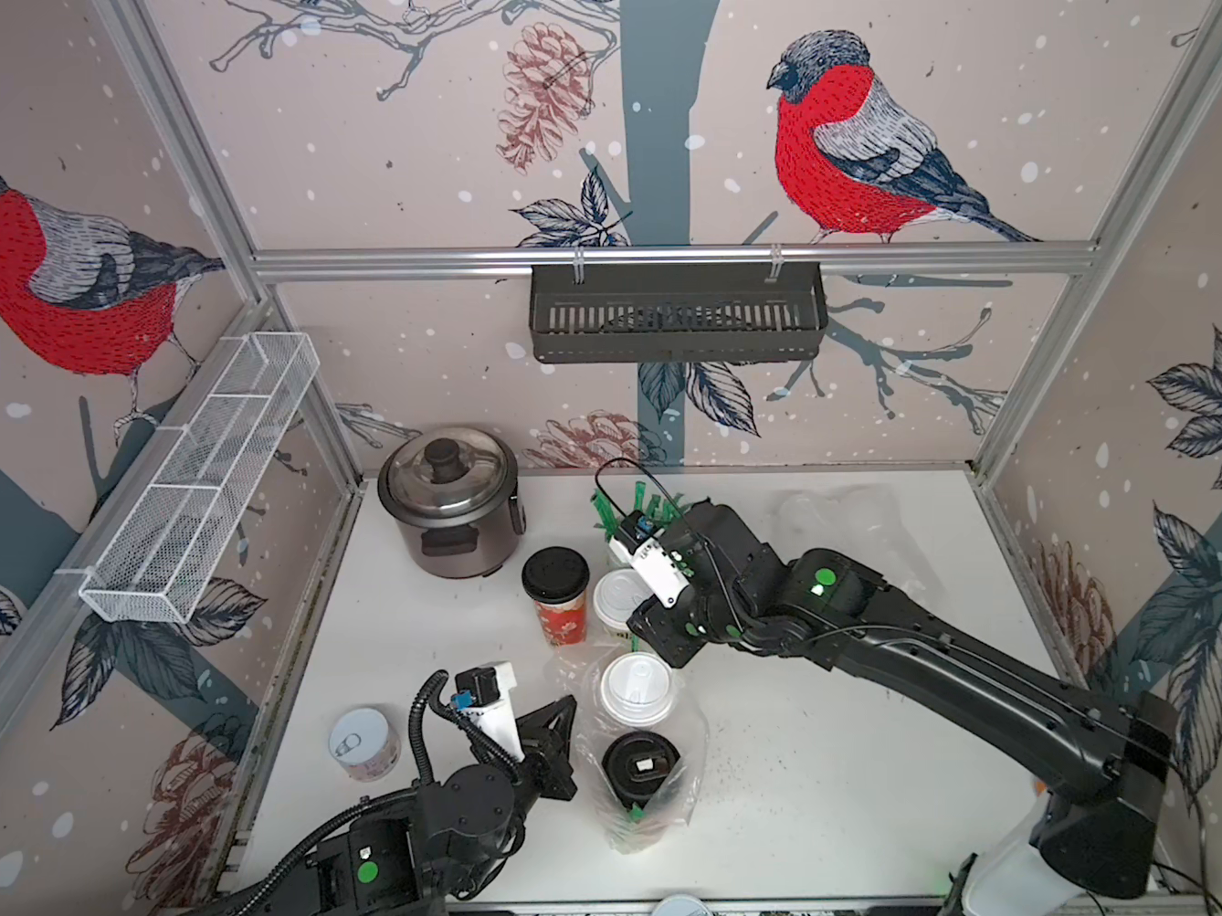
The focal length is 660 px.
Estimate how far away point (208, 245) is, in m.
0.899
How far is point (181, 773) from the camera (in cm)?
83.0
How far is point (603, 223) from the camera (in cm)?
94.3
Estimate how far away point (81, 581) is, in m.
0.639
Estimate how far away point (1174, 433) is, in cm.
79.2
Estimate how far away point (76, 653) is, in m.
0.681
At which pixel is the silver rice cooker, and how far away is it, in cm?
(453, 503), 93.6 cm
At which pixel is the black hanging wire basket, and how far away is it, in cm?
(690, 312), 108.1 cm
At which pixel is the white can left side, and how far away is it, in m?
(362, 740), 0.856 m
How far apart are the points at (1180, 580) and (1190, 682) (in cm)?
12.1
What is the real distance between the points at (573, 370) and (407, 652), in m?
0.533
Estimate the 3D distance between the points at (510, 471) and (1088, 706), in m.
0.778
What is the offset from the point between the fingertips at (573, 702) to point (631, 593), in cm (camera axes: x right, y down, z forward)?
6.2, -10.4, 13.9
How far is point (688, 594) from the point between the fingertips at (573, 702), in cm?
19.2
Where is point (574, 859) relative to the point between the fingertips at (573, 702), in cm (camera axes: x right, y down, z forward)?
-0.9, 22.3, 10.9
